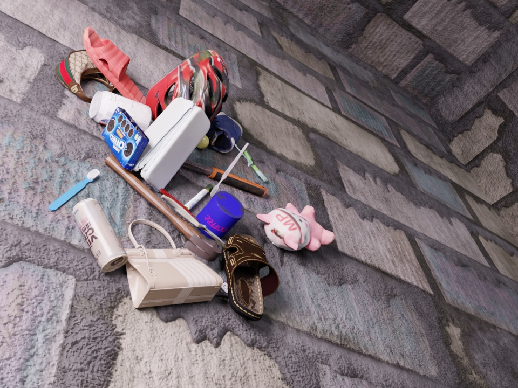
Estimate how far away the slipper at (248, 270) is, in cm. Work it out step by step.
Edge pixels: (245, 234), (256, 320)
True size parallel to the image plane: about 18.6 cm
Size in pixels = sqrt((256 - 245)^2 + (320 - 234)^2) = 87 px
Focal length: about 500 px
Distance = focal length * true size / size in pixels = 500 * 18.6 / 87 = 106.9 cm
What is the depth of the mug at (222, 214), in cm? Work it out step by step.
Edge pixels: (235, 197), (208, 229)
True size parallel to the image plane: about 9.7 cm
Size in pixels = sqrt((235 - 208)^2 + (229 - 197)^2) = 42 px
Distance = focal length * true size / size in pixels = 500 * 9.7 / 42 = 115.5 cm
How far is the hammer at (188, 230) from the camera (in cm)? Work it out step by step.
Edge pixels: (104, 162), (217, 258)
True size parallel to the image plane: about 31.7 cm
Size in pixels = sqrt((217 - 104)^2 + (258 - 162)^2) = 148 px
Distance = focal length * true size / size in pixels = 500 * 31.7 / 148 = 107.1 cm
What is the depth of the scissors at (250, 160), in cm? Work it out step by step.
Edge pixels: (232, 138), (265, 182)
True size parallel to the image plane: about 15.7 cm
Size in pixels = sqrt((265 - 232)^2 + (182 - 138)^2) = 55 px
Distance = focal length * true size / size in pixels = 500 * 15.7 / 55 = 142.7 cm
